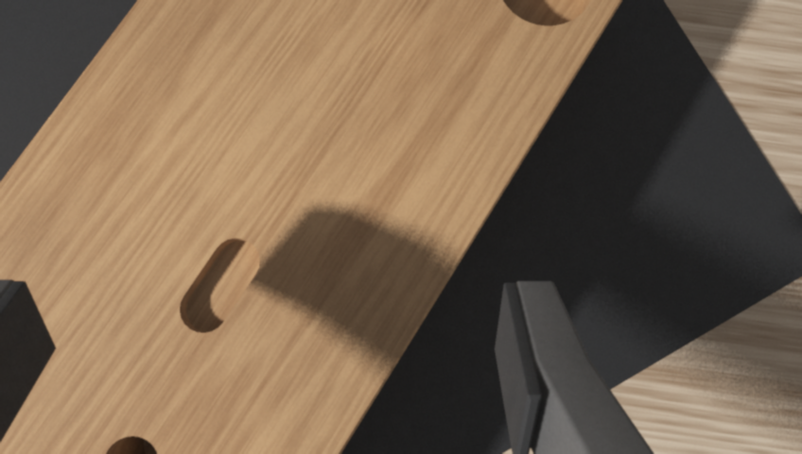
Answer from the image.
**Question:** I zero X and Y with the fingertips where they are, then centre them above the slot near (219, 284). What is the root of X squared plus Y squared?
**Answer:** 0.8 inches

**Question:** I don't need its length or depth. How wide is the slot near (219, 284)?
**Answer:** 0.4 inches

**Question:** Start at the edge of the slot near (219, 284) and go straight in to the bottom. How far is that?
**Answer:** 0.2 inches

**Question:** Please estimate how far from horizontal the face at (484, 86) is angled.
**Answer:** 0°

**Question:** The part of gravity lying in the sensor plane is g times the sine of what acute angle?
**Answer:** 8°

